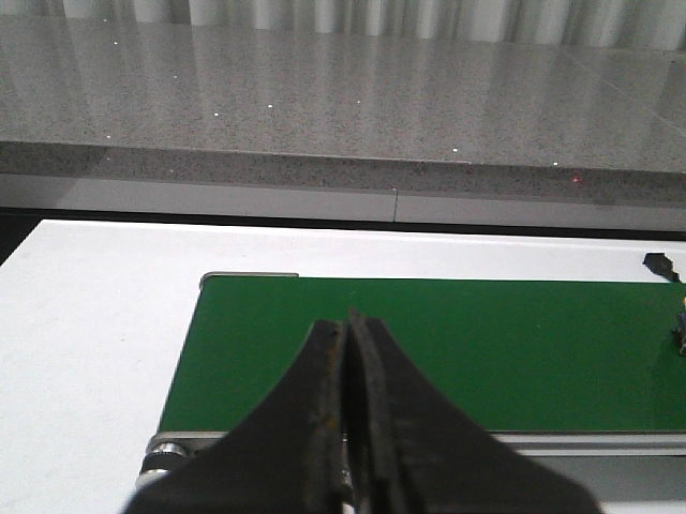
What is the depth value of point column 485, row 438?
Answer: 2.8 inches, roughly.
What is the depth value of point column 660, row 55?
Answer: 43.1 inches, roughly.
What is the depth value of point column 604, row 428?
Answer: 13.0 inches, roughly.
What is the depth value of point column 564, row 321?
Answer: 16.2 inches, roughly.
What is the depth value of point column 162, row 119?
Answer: 25.7 inches, roughly.
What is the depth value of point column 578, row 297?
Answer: 17.2 inches, roughly.
